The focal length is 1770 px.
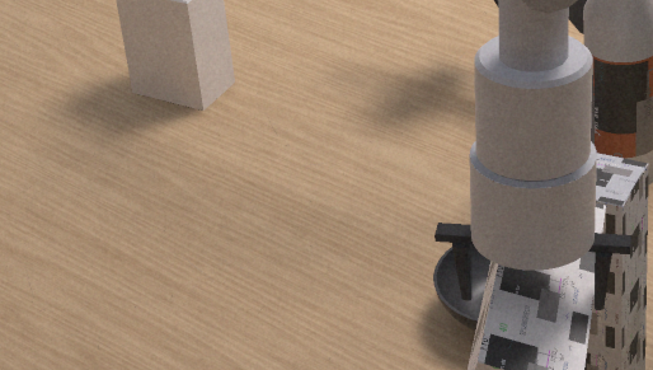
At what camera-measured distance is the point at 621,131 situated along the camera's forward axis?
67.51 inches

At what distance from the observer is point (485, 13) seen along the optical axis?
6.791 ft

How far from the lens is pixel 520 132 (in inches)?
41.23

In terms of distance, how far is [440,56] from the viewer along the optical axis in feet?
6.557

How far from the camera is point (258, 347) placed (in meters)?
1.609

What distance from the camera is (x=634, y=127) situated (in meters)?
1.712

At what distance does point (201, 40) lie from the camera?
190.8 cm

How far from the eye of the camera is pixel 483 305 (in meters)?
1.191
